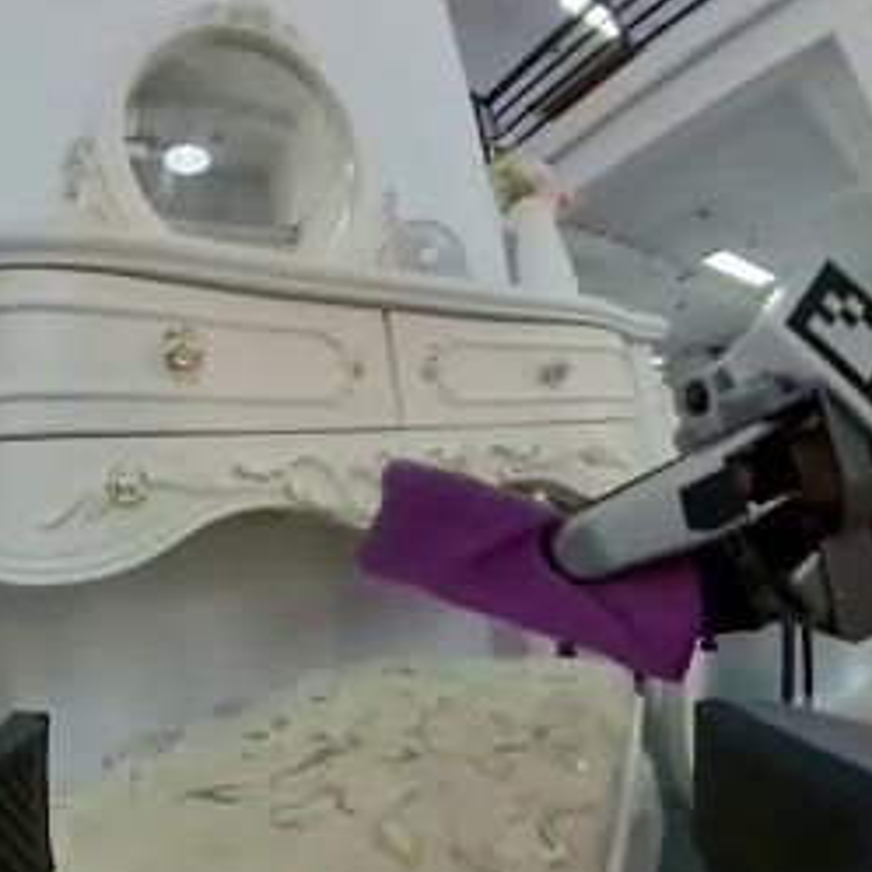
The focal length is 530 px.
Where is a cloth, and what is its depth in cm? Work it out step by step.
Pixel: (457, 537)
Opposite edges: (516, 624), (557, 512)
Span in the image = sqrt((557 - 516)**2 + (624 - 512)**2) = 119 px
True span ~ 4.7 cm
Depth = focal length * true span / span in the image = 530 * 4.7 / 119 = 20.9 cm
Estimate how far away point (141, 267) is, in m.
0.36
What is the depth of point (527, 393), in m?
0.57
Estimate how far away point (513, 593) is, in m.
0.20
